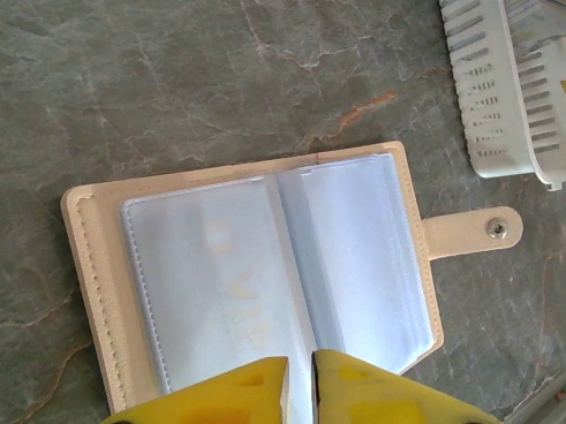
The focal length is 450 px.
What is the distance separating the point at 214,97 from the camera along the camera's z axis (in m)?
0.163

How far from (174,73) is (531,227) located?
0.944ft

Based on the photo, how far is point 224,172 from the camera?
0.155 meters

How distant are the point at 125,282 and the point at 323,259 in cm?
7.6

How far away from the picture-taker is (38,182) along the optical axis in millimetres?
122

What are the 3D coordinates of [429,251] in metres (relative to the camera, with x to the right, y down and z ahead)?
(0.076, 0.020, 0.232)

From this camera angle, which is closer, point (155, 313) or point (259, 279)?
point (155, 313)

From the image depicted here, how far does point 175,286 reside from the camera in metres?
0.133

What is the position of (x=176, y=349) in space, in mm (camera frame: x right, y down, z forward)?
(-30, 39, 130)

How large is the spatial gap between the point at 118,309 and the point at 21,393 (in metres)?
0.029

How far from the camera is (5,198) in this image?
4.60 inches

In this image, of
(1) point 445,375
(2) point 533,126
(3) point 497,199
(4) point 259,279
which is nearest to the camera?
(4) point 259,279

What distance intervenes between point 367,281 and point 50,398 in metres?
0.120

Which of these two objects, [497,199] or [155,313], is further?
[497,199]

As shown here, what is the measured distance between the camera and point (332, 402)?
6.9 centimetres

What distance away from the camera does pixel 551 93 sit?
312 millimetres

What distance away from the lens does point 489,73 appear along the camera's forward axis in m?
0.257

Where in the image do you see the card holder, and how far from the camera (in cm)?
(243, 275), 14.8 cm
